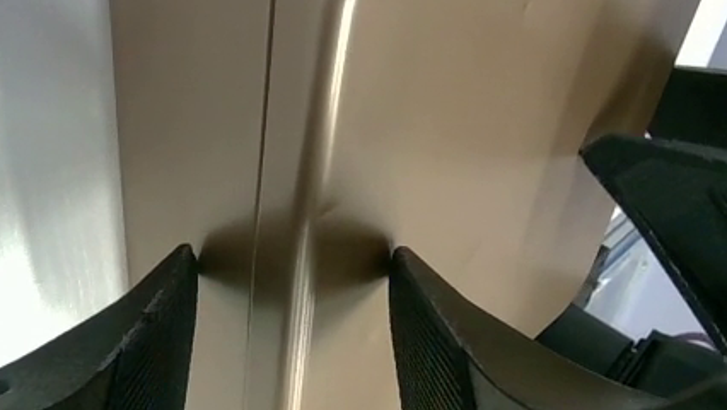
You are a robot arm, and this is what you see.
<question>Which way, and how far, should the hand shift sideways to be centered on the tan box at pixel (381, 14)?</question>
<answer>1.5 centimetres to the right</answer>
